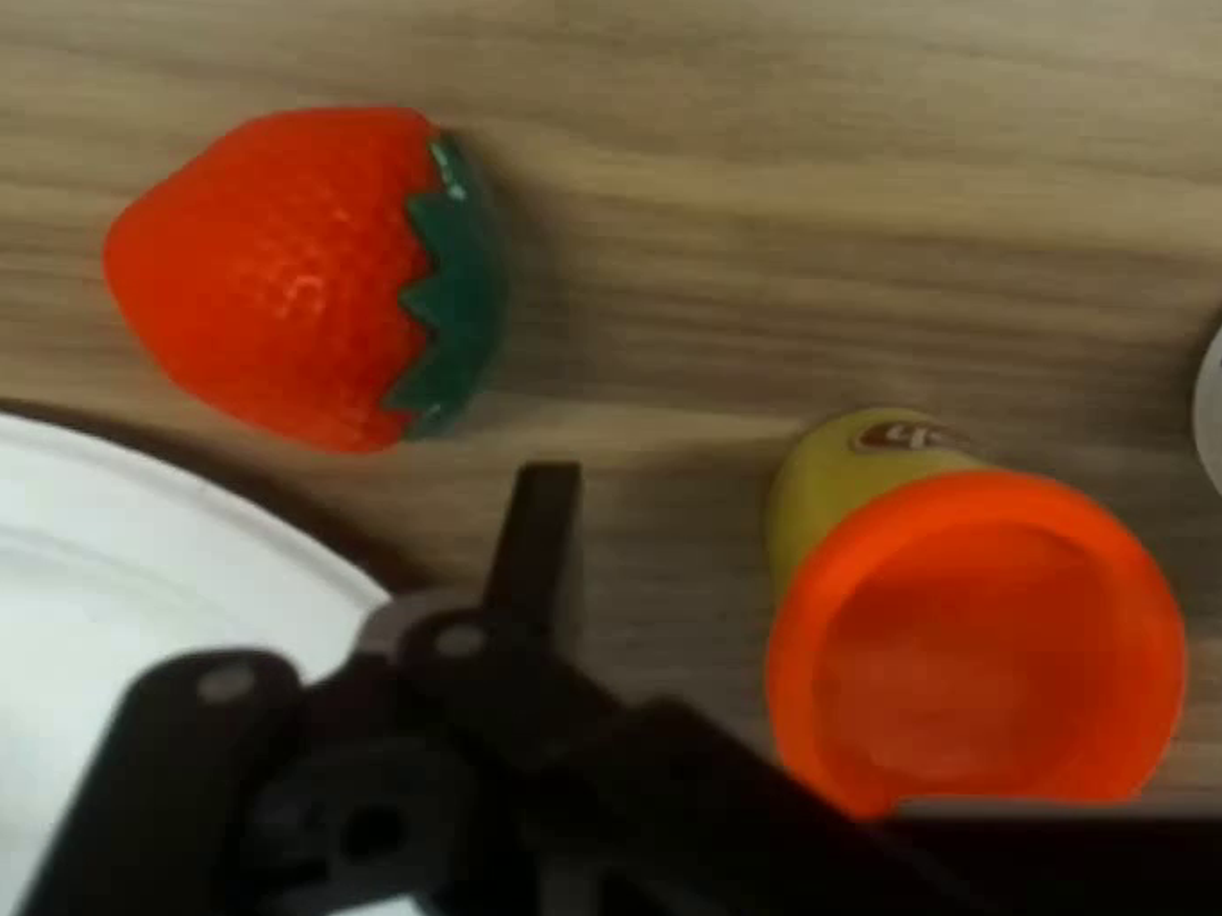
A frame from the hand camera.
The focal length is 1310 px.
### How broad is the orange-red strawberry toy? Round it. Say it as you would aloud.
five centimetres

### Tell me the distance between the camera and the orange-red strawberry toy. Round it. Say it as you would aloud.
fifteen centimetres

